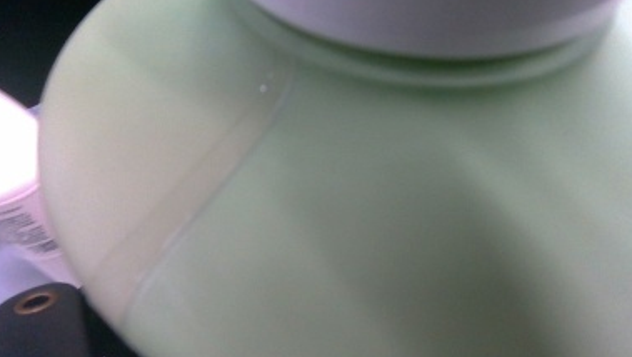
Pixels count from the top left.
(1) Depth estimate for the white bottle @ (2, 186), please. (in centimetres)
Solution: Depth: 16.8 cm.
(2) What distance is point (50, 239) from the camera at? (in centimetres)
Solution: Maybe 19.6 cm.
(3) how far is the white bottle @ (2, 186) from point (2, 234) in real life
(in centimetres)
Solution: Roughly 3.1 cm.
(4) What's the depth of point (25, 221) in this frame? (in centimetres)
Solution: The depth is 18.0 cm.
(5) Could you estimate how far point (2, 234) is from the camera? (in centimetres)
Solution: That's 18.2 cm.
(6) How far does the camera sit from point (44, 277)? (in centimetres)
Solution: I'd estimate 31.1 cm.
